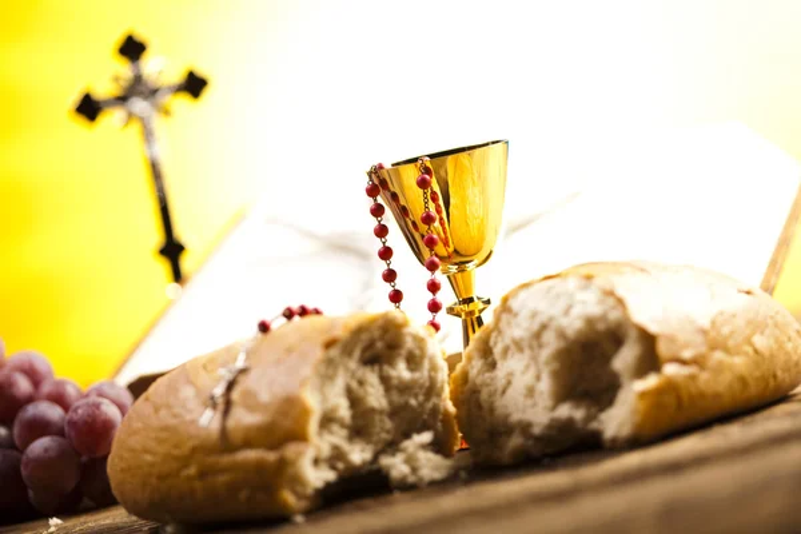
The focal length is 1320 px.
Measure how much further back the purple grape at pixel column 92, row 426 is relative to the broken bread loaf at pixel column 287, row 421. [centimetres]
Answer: 17.1 cm
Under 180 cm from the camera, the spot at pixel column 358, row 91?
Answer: yep
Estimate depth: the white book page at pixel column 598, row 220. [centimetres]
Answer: 69.1 cm
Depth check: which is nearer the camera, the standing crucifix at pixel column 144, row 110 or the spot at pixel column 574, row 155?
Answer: the spot at pixel column 574, row 155
